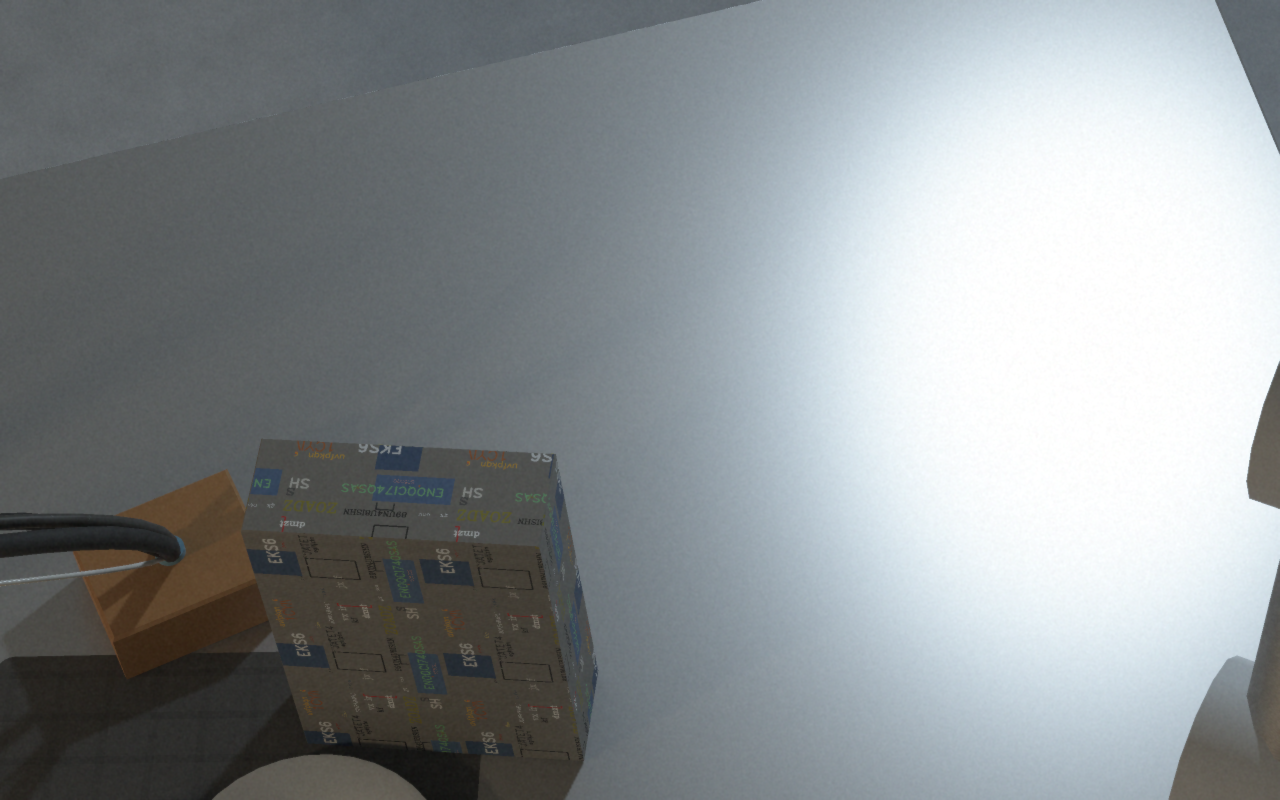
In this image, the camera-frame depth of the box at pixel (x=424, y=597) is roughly 221 centimetres.
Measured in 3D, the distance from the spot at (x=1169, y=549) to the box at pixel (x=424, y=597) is 46 centimetres.
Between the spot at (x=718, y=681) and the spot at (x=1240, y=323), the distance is 40 centimetres.
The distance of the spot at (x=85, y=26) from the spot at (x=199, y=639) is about 153 centimetres.
